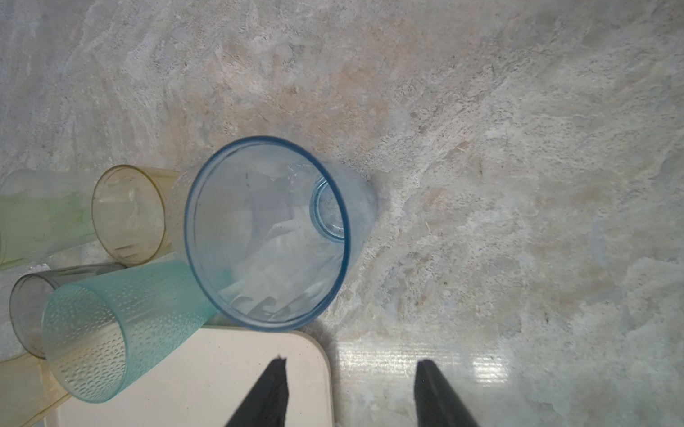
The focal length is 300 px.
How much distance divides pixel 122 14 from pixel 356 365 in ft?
1.360

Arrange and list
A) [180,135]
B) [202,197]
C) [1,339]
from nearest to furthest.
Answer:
[202,197] → [180,135] → [1,339]

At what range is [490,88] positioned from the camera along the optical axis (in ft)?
0.753

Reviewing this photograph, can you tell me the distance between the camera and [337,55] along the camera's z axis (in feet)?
0.863

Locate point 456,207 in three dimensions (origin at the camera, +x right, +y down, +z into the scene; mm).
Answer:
(95, -5, 246)

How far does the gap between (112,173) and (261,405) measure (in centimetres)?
25.2

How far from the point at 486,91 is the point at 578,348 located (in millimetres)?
201

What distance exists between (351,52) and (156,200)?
19.6 centimetres

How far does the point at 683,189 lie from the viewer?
7.87 inches

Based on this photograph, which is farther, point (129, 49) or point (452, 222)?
point (129, 49)

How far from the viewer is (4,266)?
31.2 cm

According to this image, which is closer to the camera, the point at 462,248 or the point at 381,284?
the point at 462,248

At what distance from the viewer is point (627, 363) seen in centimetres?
22.1

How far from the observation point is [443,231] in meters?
0.251

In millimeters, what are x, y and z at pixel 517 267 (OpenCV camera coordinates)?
(140, 40, 237)

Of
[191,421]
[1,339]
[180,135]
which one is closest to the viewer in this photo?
[180,135]

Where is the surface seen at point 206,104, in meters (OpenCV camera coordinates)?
(-0.136, -0.102, 0.308)

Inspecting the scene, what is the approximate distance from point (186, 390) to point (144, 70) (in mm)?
325

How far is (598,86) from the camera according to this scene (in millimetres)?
209

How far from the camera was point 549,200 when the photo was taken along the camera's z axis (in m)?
0.225

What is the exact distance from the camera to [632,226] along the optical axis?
211 mm

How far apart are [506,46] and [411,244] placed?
164 mm
